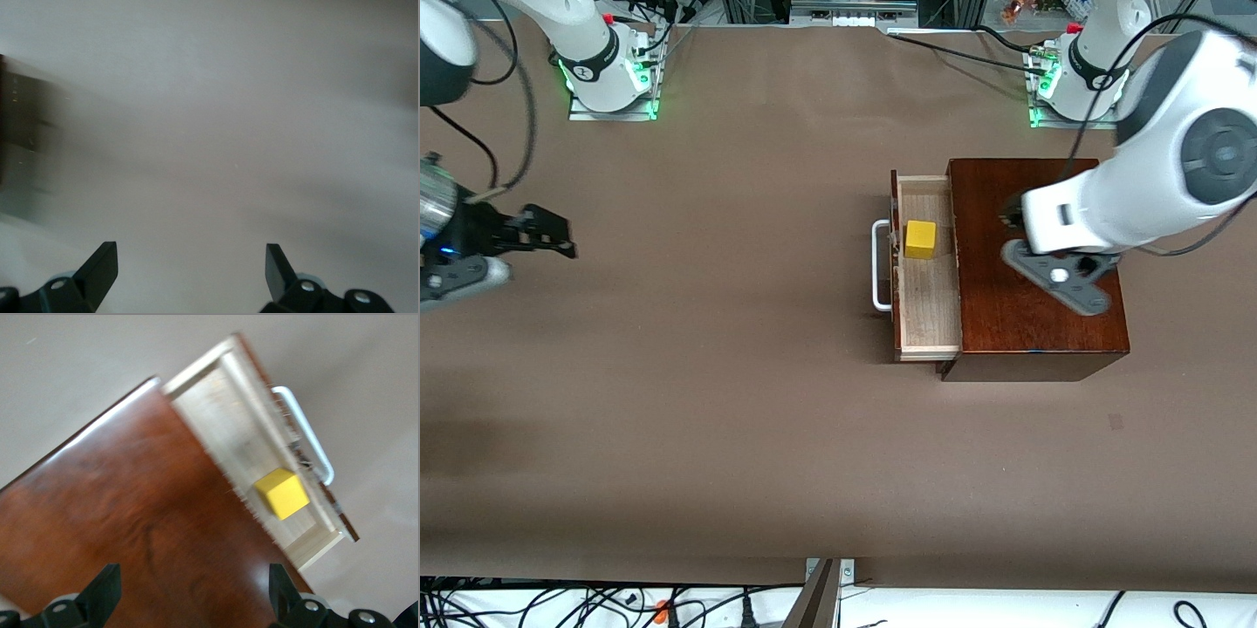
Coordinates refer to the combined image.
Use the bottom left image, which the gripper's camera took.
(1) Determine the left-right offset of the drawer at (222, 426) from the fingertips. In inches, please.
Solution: 1.0 in right
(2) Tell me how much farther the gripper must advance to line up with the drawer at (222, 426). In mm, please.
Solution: Roughly 195 mm
